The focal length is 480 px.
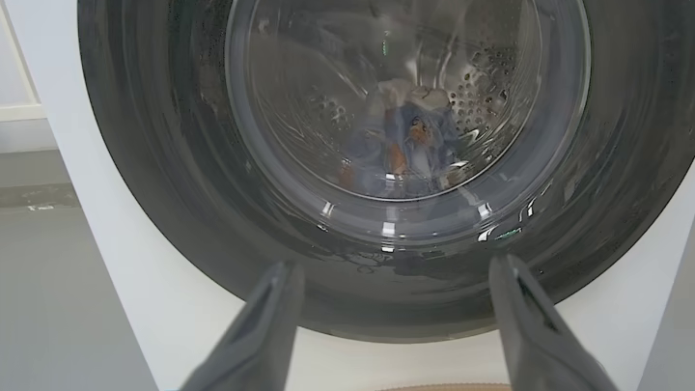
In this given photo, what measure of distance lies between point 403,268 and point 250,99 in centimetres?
19.4

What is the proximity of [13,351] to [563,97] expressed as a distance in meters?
0.87

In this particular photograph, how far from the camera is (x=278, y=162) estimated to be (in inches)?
16.26

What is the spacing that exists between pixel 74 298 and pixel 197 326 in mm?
507

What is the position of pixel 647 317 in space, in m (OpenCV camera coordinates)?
(0.329, 0.135, 0.476)

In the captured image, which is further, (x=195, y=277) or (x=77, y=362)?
(x=77, y=362)

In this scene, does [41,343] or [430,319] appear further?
[41,343]

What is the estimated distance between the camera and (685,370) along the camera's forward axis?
60.2cm

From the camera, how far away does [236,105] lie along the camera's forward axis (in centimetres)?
38.4

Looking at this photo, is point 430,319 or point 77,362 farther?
point 77,362

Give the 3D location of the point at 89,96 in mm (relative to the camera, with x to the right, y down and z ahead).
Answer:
(-179, -69, 345)

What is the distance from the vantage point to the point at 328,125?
413 mm

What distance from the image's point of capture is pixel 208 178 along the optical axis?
383 mm

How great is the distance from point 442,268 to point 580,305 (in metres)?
0.18

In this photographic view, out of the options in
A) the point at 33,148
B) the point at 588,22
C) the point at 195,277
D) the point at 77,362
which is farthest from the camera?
the point at 33,148

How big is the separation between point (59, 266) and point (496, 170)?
34.43 inches

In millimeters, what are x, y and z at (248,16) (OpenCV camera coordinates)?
(-73, -133, 355)

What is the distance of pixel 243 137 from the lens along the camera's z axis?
39.6 cm

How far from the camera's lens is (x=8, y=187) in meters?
1.08

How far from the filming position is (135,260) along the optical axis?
1.457ft

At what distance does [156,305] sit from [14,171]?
2.866ft

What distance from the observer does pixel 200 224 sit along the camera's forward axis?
391 mm

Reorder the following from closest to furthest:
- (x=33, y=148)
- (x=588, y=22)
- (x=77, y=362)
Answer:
(x=588, y=22) < (x=77, y=362) < (x=33, y=148)
